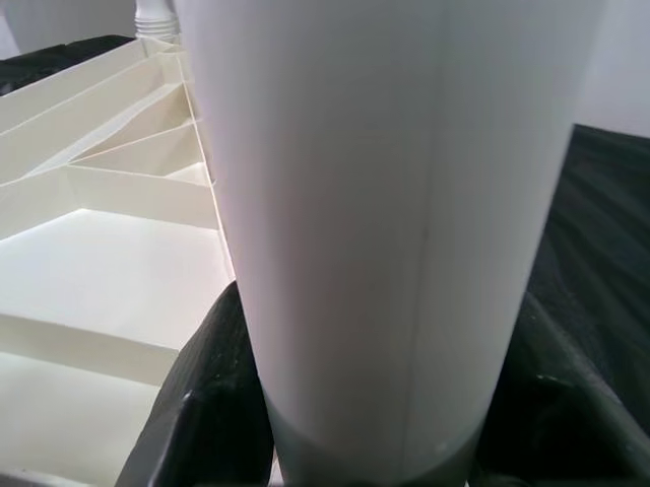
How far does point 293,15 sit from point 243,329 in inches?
1.72

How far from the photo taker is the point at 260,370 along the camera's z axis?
0.195 ft

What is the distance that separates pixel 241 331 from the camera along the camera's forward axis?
6.3 centimetres

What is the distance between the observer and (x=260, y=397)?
0.06 meters

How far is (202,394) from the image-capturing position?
54 mm

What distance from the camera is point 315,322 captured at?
0.05 metres

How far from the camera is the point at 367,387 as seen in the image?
0.172 feet

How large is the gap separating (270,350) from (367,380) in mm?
14

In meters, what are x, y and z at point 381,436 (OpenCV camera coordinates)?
(0.008, 0.027, 0.055)

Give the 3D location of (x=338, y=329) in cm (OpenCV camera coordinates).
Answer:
(0.2, 1.1, 5.1)

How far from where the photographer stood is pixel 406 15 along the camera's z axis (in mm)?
38

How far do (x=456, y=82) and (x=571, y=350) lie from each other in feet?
0.14

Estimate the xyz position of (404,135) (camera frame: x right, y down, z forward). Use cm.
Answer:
(0.8, -1.1, 4.3)

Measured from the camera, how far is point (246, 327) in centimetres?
6.4

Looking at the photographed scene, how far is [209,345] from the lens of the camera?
2.38 inches

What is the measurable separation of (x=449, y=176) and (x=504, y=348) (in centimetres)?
2.8

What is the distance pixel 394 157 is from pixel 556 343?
0.04m
